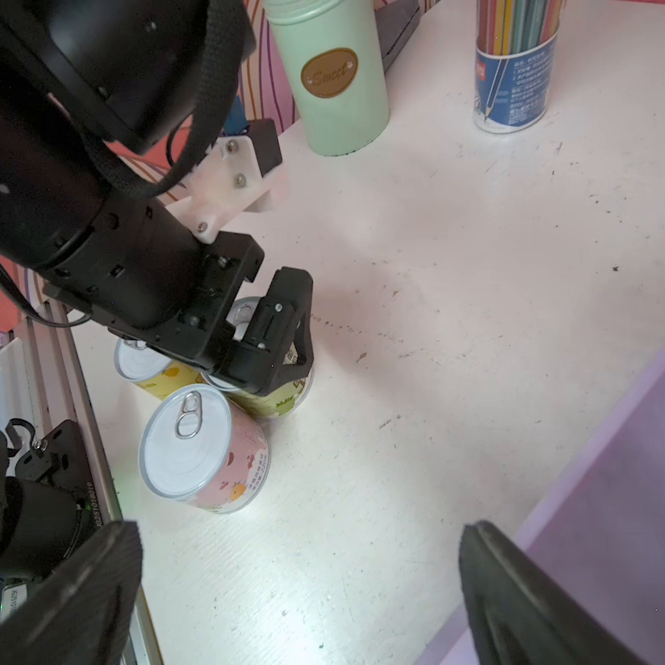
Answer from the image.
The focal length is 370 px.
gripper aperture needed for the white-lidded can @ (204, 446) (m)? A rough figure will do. about 0.09 m
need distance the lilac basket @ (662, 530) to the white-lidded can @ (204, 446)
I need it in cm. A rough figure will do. about 27 cm
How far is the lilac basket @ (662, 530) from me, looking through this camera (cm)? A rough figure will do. about 20 cm
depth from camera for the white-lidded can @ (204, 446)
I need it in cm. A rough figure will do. about 25 cm
